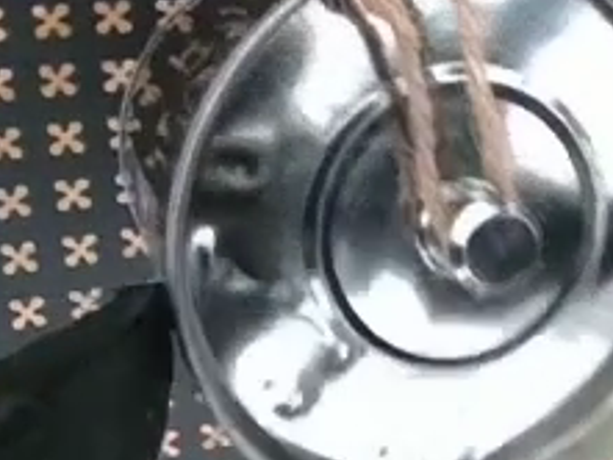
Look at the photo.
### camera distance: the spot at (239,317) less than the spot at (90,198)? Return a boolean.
True

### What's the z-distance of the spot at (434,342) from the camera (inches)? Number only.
4.5

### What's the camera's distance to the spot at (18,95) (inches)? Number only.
7.0

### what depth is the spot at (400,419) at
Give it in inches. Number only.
4.6

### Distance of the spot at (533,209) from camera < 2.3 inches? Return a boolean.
False

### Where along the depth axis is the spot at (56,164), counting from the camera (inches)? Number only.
7.2

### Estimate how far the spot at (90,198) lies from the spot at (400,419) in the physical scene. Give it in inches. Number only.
3.7

